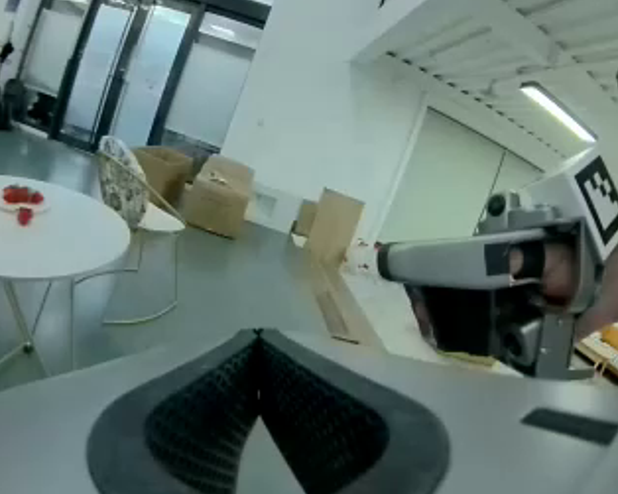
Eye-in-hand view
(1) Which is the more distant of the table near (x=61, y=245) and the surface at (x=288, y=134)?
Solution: The surface at (x=288, y=134) is further.
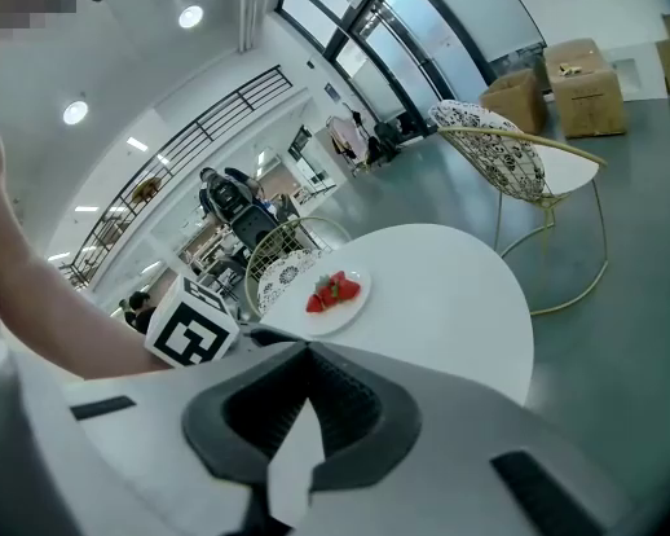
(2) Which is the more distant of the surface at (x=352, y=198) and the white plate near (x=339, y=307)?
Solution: The surface at (x=352, y=198) is further.
